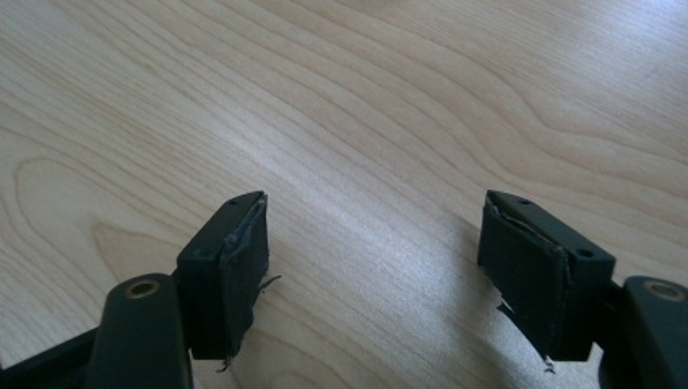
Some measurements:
Of the two, the spot at x=481, y=331 and the spot at x=86, y=149, the farther is the spot at x=86, y=149.
Measured in 3D, the distance from the spot at x=481, y=331 to the spot at x=591, y=65 is 11.4 cm.
The distance from the camera to the spot at x=291, y=141 comes out to 12.8 cm.
Of the spot at x=68, y=287 and the spot at x=591, y=65, the more remote from the camera is the spot at x=591, y=65.
The segment joining the spot at x=86, y=149 and the spot at x=670, y=243 has a length of 20.0 cm.
The distance separating the spot at x=628, y=143 and the spot at x=291, y=141 is roughly 11.9 cm.
The spot at x=670, y=243 is at a depth of 10.8 cm.
